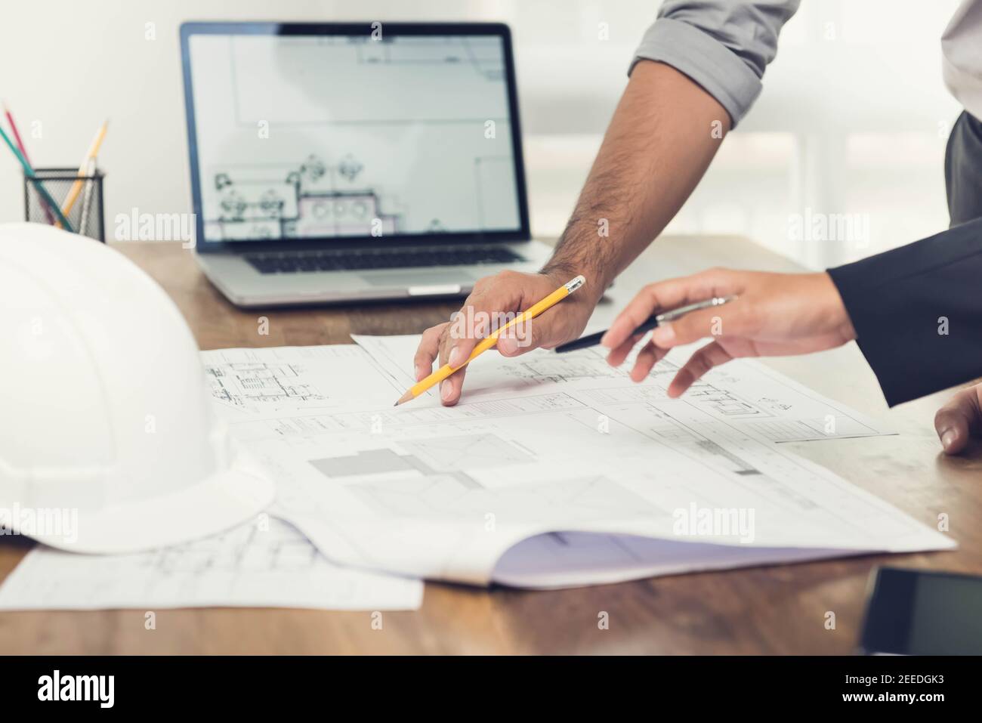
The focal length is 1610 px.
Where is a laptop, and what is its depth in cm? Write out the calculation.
Position in the image: (354, 158)
Edges: (189, 140), (523, 179)
Size in the image = sqrt((523 - 189)^2 + (179 - 140)^2) = 336 px
Actual size: about 34.7 cm
Depth = focal length * actual size / size in the image = 1610 * 34.7 / 336 = 166.3 cm
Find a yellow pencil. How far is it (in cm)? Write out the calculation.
Position in the image: (492, 339)
Edges: (396, 406), (582, 278)
Size in the image = sqrt((582 - 396)^2 + (406 - 278)^2) = 226 px
Actual size: about 16.5 cm
Depth = focal length * actual size / size in the image = 1610 * 16.5 / 226 = 117.5 cm
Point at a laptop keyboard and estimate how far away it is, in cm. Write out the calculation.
Position in the image: (376, 259)
Edges: (248, 261), (521, 257)
Size in the image = sqrt((521 - 248)^2 + (261 - 257)^2) = 273 px
Actual size: about 27.6 cm
Depth = focal length * actual size / size in the image = 1610 * 27.6 / 273 = 162.8 cm
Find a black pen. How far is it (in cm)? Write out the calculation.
Position in the image: (646, 324)
Edges: (556, 350), (735, 297)
Size in the image = sqrt((735 - 556)^2 + (350 - 297)^2) = 187 px
Actual size: about 12.3 cm
Depth = focal length * actual size / size in the image = 1610 * 12.3 / 187 = 105.9 cm
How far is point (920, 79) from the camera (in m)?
2.169
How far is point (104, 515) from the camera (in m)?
0.935
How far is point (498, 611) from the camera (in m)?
0.884
